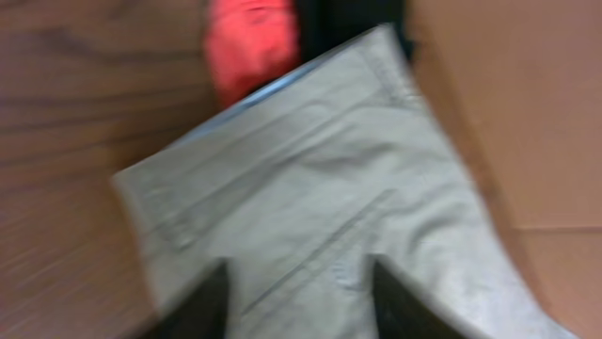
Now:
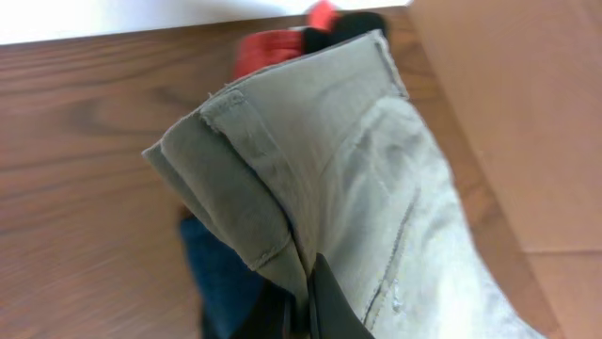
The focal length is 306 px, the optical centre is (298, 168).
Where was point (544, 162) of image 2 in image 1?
[551, 131]
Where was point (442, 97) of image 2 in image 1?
[433, 55]
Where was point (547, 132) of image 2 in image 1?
[561, 95]
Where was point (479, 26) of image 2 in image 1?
out of view
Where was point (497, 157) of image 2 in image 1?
[495, 126]
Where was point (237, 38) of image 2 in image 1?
out of view
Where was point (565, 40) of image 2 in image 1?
out of view
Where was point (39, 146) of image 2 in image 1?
out of view
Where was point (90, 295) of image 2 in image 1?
out of view
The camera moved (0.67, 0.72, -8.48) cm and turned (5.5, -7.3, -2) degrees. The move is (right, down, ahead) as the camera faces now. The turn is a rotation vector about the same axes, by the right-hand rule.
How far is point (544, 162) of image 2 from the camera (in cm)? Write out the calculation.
Match in image 1: (551, 131)
Lens distortion: small
Corrected for the turn = (551, 131) rotated by (-5.5, 7.3, 2) degrees = (624, 168)
Shift in x = 624 - 544 = 80 px
Pixels from centre = 624 - 298 = 326 px
Depth = (focal length × move right - pixels from centre × move ahead) / shift = (306 × 0.67 - 326 × (-8.48)) / 80 = (205.02 - (-2764.48)) / 80 = 2969.5 / 80 = 37.1 cm
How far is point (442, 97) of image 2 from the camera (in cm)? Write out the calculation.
Match in image 1: (433, 55)
Lens distortion: small
Corrected for the turn = (433, 55) rotated by (-5.5, 7.3, 2) degrees = (481, 87)
Shift in x = 481 - 442 = 39 px
Pixels from centre = 481 - 298 = 183 px
Depth = (focal length × move right - pixels from centre × move ahead) / shift = (306 × 0.67 - 183 × (-8.48)) / 39 = (205.02 - (-1551.84)) / 39 = 1756.86 / 39 = 45.0 cm
